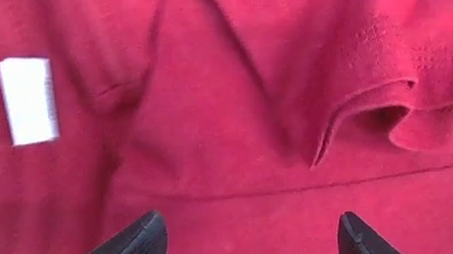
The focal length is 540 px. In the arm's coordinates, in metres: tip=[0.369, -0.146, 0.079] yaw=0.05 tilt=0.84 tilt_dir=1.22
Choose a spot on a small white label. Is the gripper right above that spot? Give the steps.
Small white label: at (25, 77)
Going straight down, the gripper lands at: (200, 194)
Gap right in the picture ≈ -0.056 m
Gap up in the picture ≈ 0.041 m
Picture right, in the arm's axes = (cos(yaw), sin(yaw)) = (cos(0.05), sin(0.05)) = (0.999, 0.050)
Picture up, in the arm's axes = (-sin(yaw), cos(yaw)) = (-0.050, 0.999)
Move = gap right · picture right + gap up · picture up = -0.056 · (0.999, 0.050) + 0.041 · (-0.050, 0.999) = (-0.058, 0.038) m
New position = tip + move = (0.369, -0.146) + (-0.058, 0.038) = (0.311, -0.108) m
Distance to move = √((-0.058)² + 0.038²) = 0.069 m
Lined up (within 0.02 m)? 0.069 ≥ 0.02, so no
